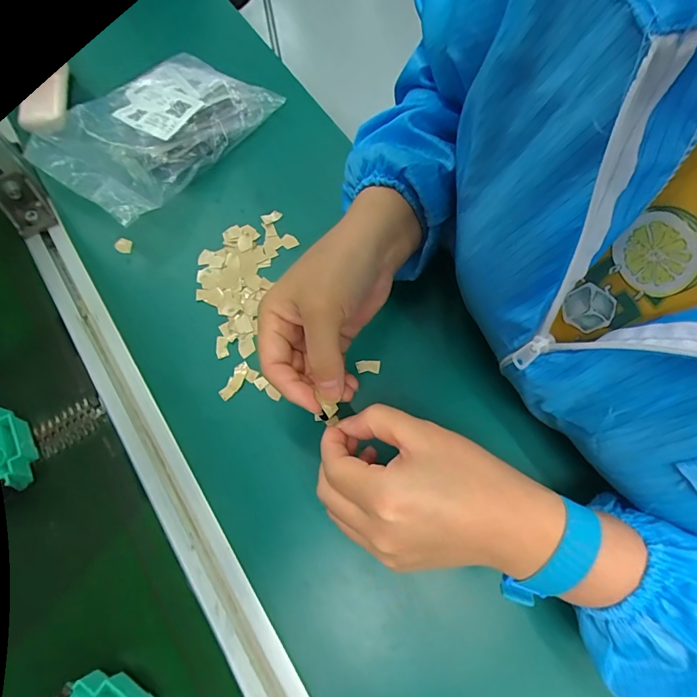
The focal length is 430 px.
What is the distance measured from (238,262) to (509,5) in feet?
0.924

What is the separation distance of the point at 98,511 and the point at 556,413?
13.78 inches

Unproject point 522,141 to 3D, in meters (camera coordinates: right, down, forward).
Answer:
(0.094, -0.112, 0.234)

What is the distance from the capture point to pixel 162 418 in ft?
1.179

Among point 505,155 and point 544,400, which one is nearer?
point 505,155

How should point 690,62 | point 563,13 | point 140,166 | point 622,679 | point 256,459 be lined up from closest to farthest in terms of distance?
point 690,62 → point 563,13 → point 622,679 → point 256,459 → point 140,166

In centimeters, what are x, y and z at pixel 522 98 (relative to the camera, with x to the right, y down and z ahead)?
(9.1, -13.1, 22.6)

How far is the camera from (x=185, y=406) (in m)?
0.362

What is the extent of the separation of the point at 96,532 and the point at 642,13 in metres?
0.442

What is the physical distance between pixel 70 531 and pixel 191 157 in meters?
0.350

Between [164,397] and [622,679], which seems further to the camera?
[164,397]

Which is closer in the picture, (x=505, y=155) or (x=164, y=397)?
(x=505, y=155)

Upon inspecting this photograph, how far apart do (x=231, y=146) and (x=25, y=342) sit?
0.271m

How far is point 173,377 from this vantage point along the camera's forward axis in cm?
37.2

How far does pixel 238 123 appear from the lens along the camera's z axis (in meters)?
0.448

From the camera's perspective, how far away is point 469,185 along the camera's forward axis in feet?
0.896

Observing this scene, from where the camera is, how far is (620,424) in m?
0.240

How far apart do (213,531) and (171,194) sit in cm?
30.4

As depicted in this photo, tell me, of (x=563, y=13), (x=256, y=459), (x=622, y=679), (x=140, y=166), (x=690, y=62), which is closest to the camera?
(x=690, y=62)

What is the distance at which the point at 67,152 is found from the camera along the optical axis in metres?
0.412

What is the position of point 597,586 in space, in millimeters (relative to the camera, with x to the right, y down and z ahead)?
(137, 131, 238)

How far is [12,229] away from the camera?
409mm

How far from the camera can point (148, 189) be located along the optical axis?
0.407 meters
